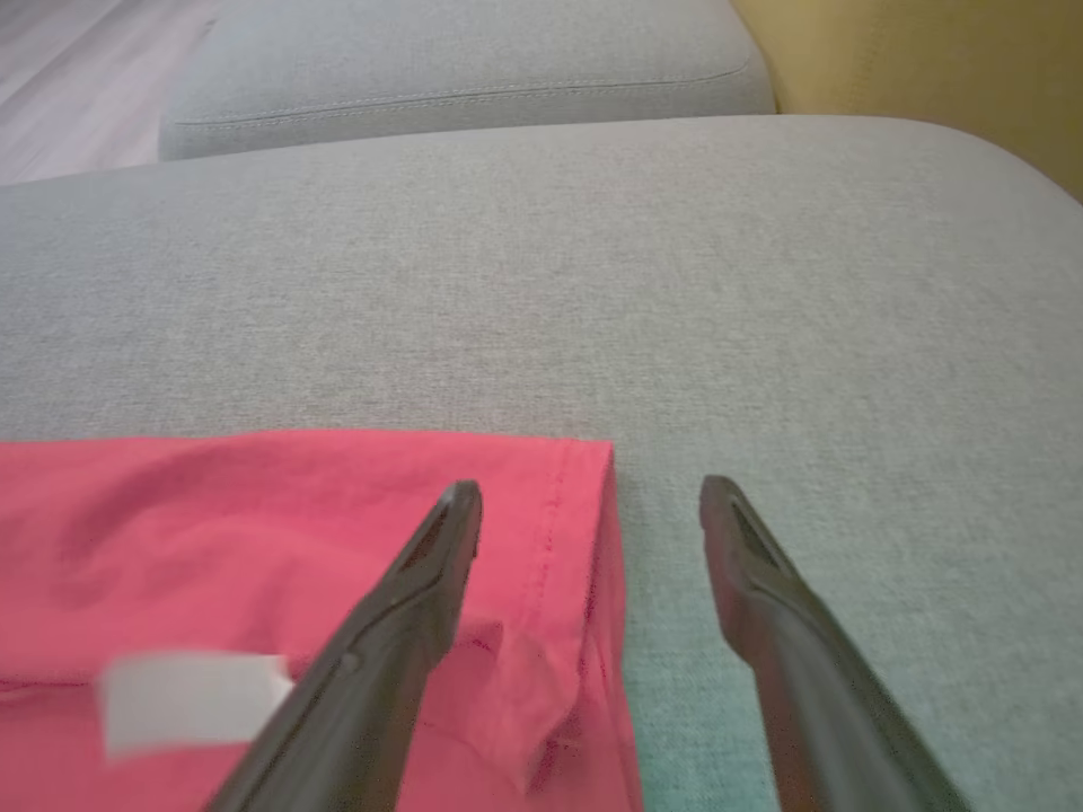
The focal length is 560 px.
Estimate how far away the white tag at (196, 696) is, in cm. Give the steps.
True size ≈ 2.2 cm
Endpoints: (191, 652), (202, 743)
Size in the image = √((202 - 191)² + (743 - 652)²) = 92 px
Depth = focal length · true size / size in the image = 560 · 2.2 / 92 = 13.4 cm
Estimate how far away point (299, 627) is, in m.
0.14
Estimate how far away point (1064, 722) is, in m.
0.14
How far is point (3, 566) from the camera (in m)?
0.15
